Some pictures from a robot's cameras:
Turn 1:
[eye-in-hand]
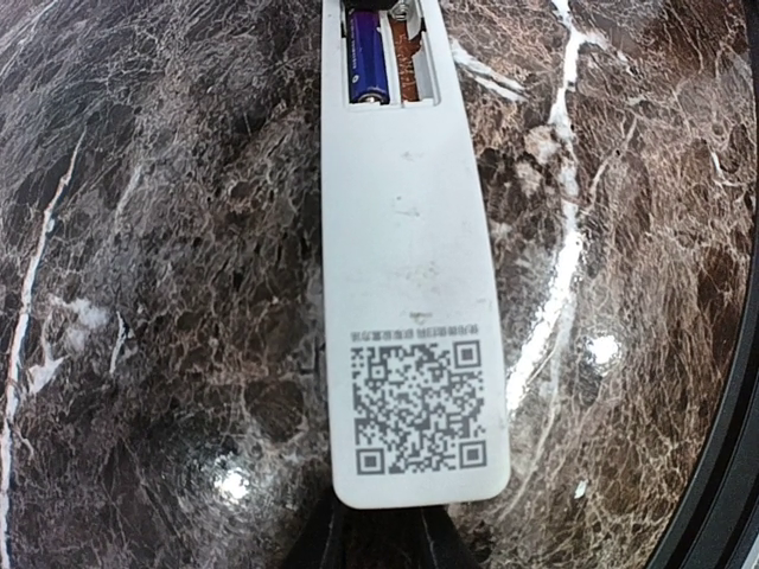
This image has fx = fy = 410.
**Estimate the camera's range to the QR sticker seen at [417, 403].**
around 0.074 m

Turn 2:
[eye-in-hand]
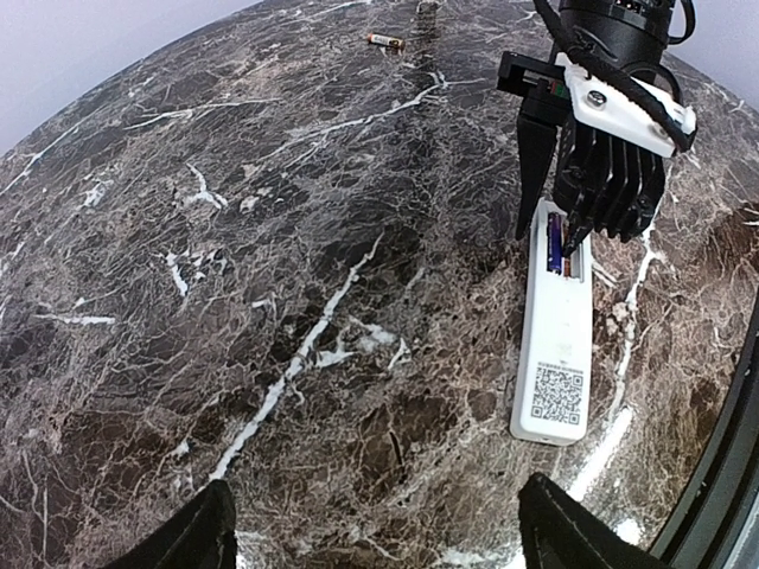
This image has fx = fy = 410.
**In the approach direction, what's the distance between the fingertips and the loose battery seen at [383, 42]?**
around 0.403 m

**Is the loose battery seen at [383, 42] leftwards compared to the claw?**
no

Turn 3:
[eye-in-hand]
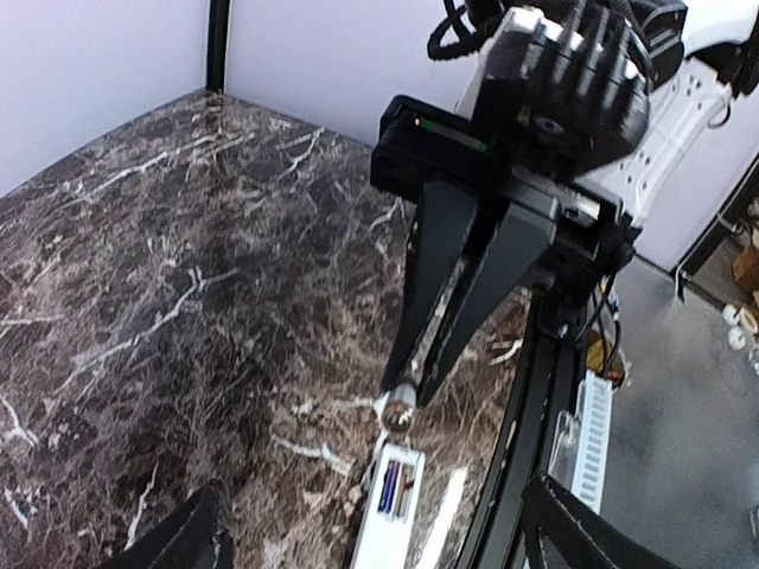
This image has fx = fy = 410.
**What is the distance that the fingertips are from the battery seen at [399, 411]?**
around 0.045 m

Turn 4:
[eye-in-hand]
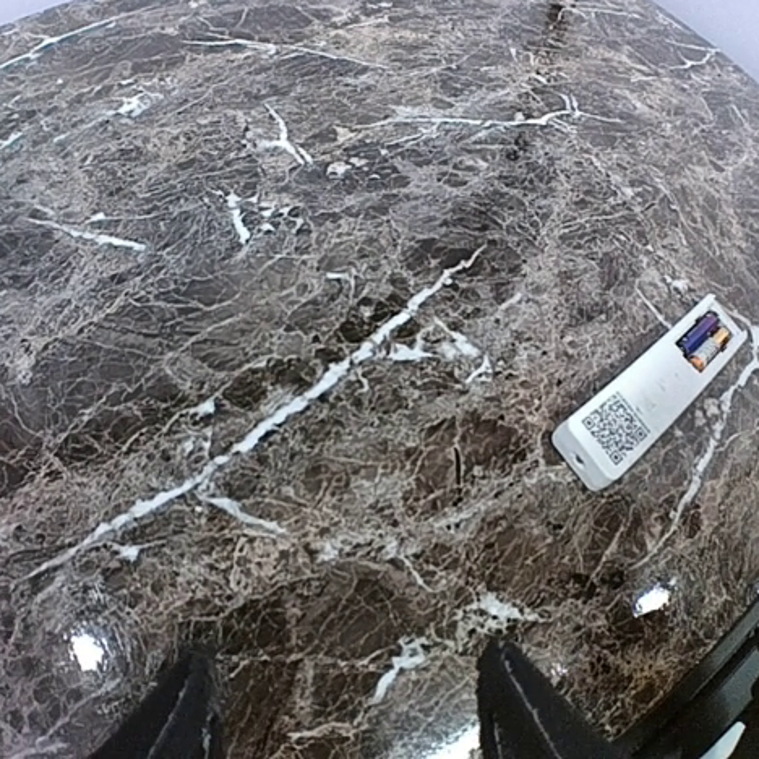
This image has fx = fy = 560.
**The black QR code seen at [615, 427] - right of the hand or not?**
yes

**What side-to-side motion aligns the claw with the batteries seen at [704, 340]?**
right 0.197 m

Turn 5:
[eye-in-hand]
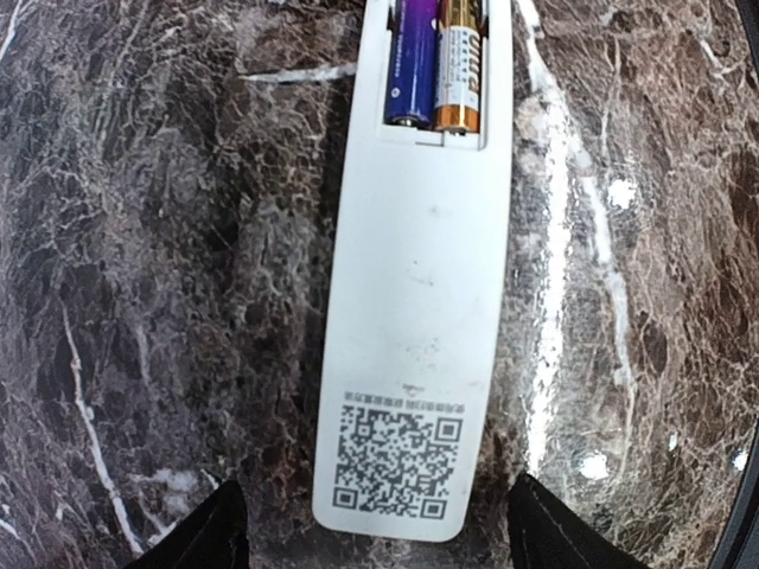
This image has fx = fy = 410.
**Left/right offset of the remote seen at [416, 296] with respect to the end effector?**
right 0.007 m

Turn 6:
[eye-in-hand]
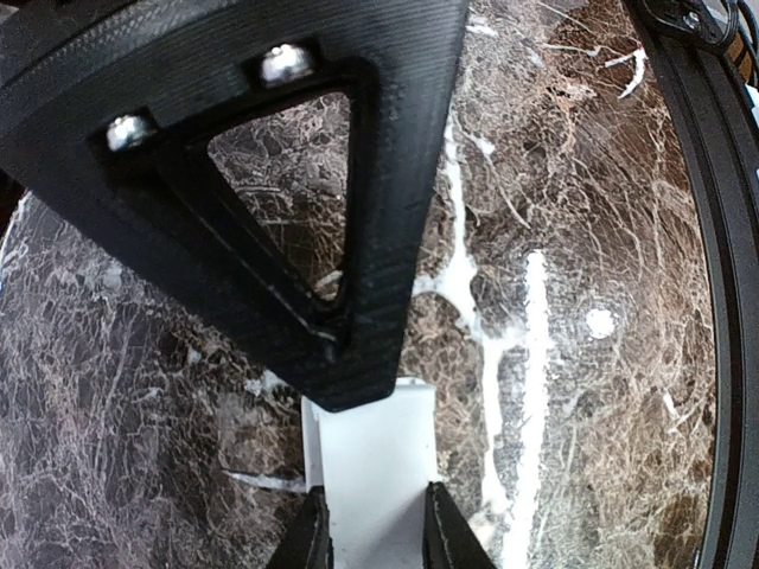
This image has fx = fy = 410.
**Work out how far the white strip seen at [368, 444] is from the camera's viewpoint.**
around 0.100 m

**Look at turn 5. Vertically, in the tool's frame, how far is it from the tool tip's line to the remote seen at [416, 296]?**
up 0.052 m

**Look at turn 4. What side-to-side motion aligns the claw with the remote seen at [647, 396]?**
right 0.144 m

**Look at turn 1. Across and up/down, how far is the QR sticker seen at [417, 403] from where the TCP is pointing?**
right 0.007 m, then up 0.036 m

